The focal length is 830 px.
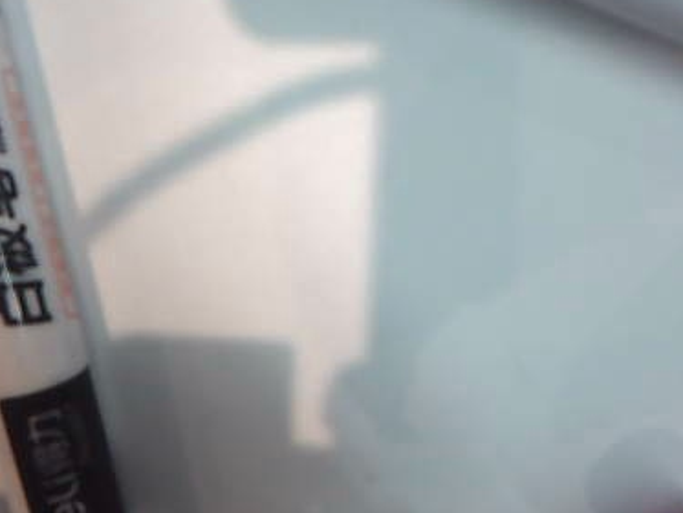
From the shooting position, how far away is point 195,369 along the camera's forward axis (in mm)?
121

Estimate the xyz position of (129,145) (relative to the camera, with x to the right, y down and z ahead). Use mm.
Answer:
(-29, -15, 113)

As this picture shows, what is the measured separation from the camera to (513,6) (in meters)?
0.10

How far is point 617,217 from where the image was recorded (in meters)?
0.10

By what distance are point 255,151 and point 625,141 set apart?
0.05 m

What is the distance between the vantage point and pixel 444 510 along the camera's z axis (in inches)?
4.72

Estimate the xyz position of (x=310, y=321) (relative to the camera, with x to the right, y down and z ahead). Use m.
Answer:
(-0.004, 0.009, 0.116)

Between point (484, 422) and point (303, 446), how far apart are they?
26 millimetres

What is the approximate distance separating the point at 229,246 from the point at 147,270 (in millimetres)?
13

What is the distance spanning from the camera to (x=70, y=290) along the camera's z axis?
0.383ft

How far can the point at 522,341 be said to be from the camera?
0.11 meters

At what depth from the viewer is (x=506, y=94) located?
0.338 ft

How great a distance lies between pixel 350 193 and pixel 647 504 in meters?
0.06

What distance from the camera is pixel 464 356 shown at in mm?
113

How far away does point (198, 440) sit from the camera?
0.406ft

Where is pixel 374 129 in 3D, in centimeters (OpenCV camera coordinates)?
(0.4, -1.6, 10.7)

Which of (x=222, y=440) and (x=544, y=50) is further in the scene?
(x=222, y=440)
